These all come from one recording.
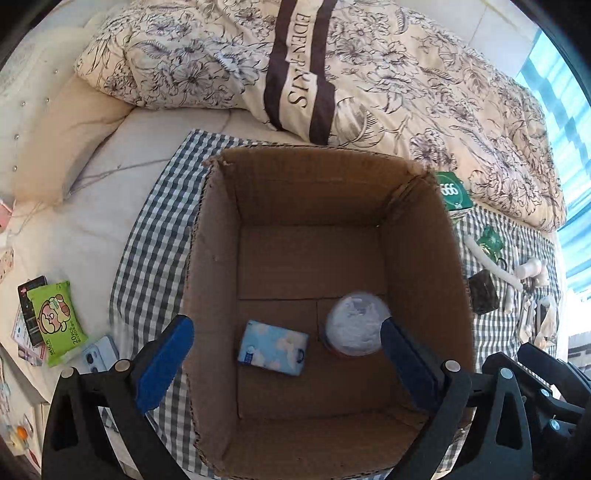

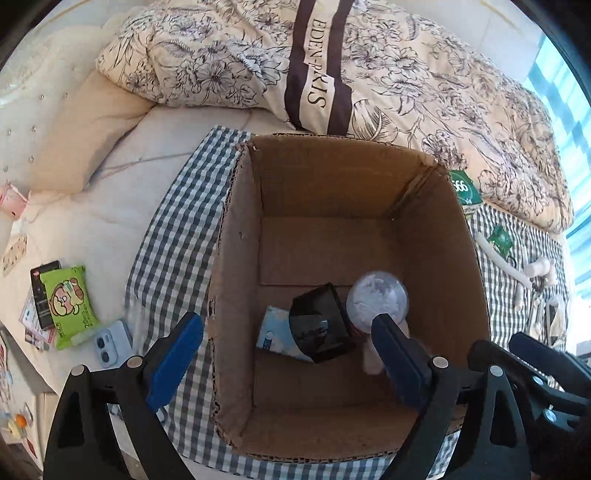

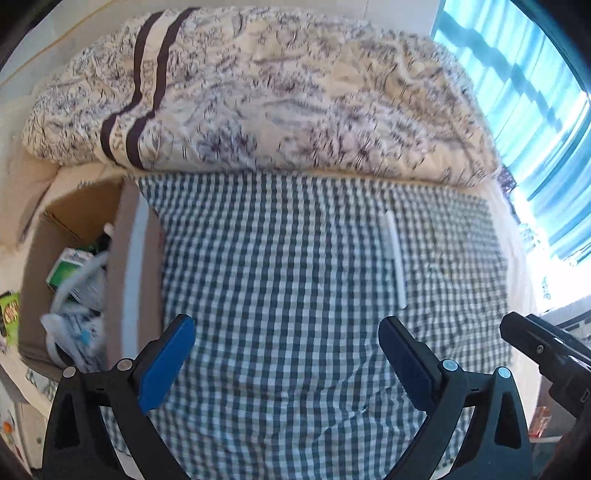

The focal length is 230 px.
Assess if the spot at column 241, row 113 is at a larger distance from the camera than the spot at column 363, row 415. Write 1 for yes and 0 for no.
1
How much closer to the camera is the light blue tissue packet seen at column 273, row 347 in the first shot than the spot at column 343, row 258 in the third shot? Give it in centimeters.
12.6 cm.
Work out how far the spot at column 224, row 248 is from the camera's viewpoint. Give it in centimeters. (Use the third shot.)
~36.4 cm.
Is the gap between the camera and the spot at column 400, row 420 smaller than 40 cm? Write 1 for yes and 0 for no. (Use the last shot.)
1
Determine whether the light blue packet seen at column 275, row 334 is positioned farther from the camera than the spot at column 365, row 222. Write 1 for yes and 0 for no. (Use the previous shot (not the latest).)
0
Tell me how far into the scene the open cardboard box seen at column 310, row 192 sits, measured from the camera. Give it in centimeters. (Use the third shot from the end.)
~23.8 cm.
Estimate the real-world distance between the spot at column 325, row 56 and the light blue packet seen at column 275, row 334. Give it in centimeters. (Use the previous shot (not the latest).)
~56.3 cm.
